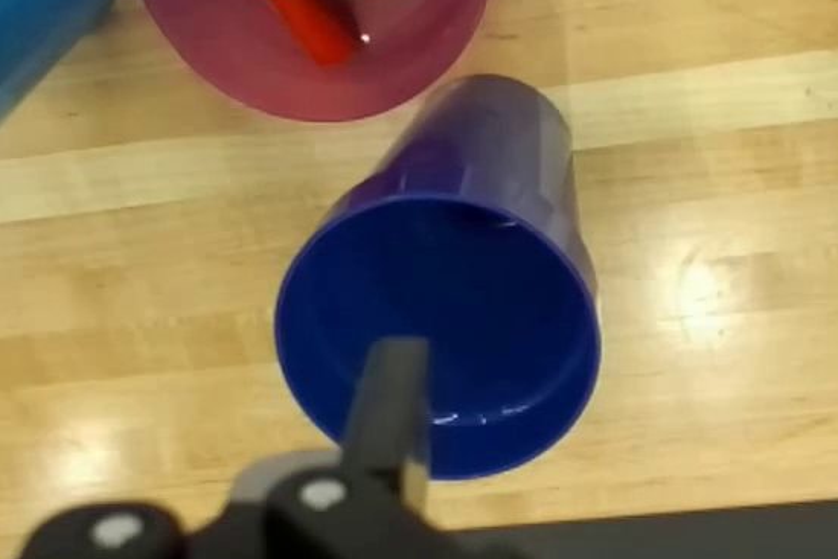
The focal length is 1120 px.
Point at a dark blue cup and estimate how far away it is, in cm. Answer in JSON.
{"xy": [430, 277], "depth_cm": 35.8}
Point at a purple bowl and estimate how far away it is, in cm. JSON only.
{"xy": [212, 14], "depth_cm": 38.6}
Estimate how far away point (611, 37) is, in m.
0.407
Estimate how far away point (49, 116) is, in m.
0.438
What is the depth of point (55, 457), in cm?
50.8
